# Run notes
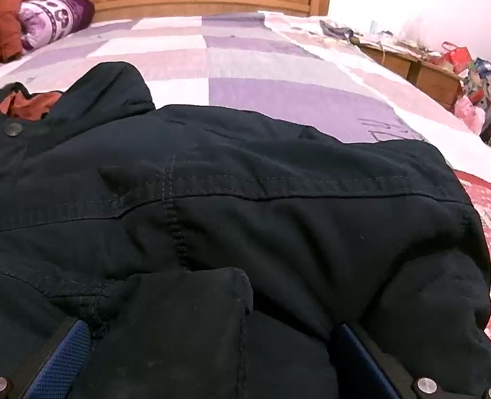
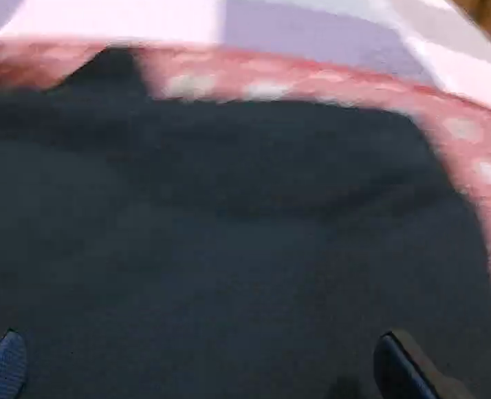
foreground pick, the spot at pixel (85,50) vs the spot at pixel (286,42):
the spot at pixel (85,50)
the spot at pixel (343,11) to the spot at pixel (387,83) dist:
0.267 m
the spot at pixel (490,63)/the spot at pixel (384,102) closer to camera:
the spot at pixel (384,102)
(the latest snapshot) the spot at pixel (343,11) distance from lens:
0.693 m
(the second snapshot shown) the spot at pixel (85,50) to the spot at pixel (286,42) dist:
0.258 m
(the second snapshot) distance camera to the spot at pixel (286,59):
0.500 m
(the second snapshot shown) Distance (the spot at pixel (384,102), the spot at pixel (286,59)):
0.130 m
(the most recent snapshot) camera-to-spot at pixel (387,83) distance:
0.502 m
